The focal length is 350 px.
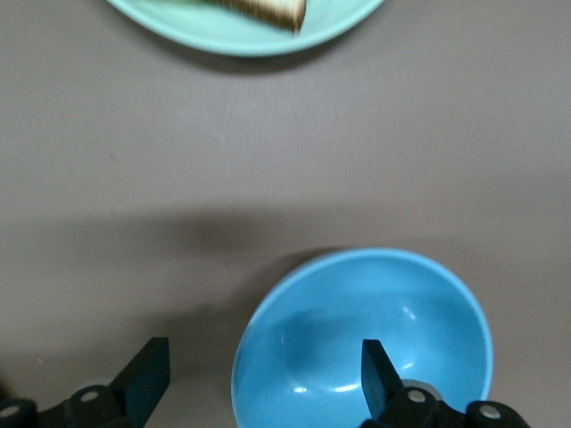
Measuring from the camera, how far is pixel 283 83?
19.6 cm

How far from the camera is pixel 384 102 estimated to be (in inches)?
8.06

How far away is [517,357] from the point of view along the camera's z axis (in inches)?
9.51

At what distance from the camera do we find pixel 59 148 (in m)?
0.187

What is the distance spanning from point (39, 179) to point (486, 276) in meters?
0.279

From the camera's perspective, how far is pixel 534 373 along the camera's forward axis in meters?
0.245

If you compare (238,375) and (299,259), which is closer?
(238,375)

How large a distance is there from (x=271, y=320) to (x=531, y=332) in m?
0.191

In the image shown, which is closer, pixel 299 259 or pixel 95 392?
pixel 95 392

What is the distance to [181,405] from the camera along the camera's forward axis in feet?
0.708

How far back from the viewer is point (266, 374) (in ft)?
0.612

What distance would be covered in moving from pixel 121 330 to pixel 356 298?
0.462ft

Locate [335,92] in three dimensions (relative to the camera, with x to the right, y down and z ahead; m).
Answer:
(0.028, -0.073, 0.200)

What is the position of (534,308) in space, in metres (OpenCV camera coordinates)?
(0.171, 0.063, 0.238)

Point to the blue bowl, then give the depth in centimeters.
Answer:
(356, 308), 20.7 centimeters

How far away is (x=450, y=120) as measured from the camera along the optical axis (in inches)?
8.31

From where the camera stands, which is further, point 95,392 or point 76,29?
point 76,29
